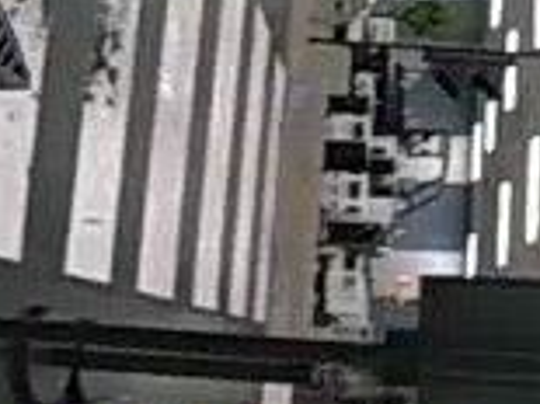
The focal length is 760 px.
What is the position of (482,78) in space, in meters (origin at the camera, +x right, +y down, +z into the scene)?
(1.988, -1.148, 7.114)

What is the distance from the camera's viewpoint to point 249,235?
222.33 inches

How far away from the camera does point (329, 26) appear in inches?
300.09

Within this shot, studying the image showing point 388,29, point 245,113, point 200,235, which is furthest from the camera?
point 388,29

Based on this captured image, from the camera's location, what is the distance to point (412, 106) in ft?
31.162

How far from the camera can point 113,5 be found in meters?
2.918

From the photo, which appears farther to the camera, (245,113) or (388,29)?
(388,29)

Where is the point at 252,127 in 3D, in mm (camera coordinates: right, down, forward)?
(-123, -534, 5551)

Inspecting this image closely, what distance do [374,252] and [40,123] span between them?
7476 millimetres

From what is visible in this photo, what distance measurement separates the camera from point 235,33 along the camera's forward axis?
491.1 cm

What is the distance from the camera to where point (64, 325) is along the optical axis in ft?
5.277

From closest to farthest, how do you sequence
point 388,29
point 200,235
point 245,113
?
point 200,235
point 245,113
point 388,29

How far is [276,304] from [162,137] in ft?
12.486

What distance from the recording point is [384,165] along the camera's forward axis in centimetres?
956.8

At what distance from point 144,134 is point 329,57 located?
169.37 inches

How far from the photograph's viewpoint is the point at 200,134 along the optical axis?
13.843ft

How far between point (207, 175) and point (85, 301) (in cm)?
175.3

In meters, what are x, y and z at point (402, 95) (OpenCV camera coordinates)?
(1.656, -1.314, 9.528)

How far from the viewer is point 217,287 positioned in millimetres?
4747

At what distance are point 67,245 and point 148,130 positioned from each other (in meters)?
0.908

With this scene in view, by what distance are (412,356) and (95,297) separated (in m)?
1.699
